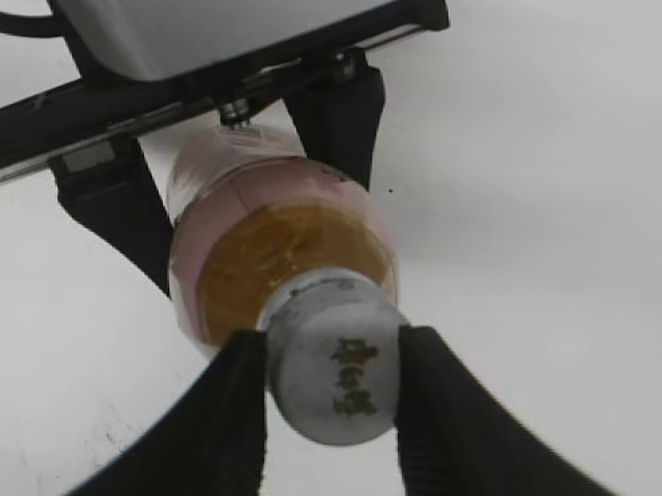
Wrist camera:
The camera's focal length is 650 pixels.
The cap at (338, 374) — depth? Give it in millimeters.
about 110mm

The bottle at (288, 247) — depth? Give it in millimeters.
about 140mm

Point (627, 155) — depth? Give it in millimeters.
about 358mm

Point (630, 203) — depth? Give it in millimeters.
about 364mm

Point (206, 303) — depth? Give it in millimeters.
about 144mm

